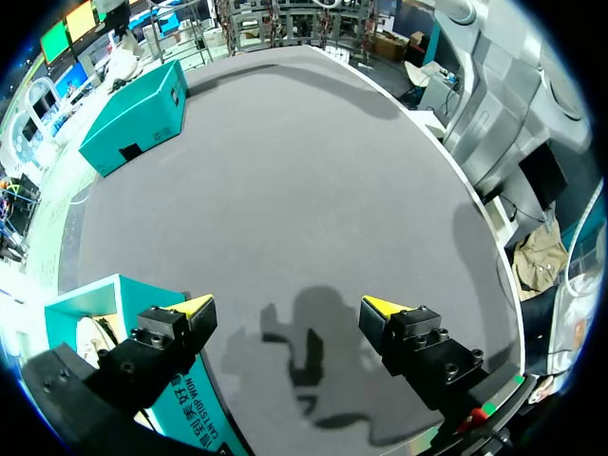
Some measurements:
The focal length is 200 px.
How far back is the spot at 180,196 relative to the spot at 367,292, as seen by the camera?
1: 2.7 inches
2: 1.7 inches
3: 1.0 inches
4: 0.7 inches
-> 1
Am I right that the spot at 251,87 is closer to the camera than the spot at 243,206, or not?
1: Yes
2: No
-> 2
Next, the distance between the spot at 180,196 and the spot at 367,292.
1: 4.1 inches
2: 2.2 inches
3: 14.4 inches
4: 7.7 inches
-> 3
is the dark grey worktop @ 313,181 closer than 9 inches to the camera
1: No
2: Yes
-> 1
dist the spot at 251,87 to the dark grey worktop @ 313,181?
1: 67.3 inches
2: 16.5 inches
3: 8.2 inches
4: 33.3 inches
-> 2
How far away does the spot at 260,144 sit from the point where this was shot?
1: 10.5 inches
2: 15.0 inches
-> 2
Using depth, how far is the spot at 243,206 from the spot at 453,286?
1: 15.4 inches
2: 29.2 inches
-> 1
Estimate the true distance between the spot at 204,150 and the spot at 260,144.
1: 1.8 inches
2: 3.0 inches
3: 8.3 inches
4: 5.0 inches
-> 4
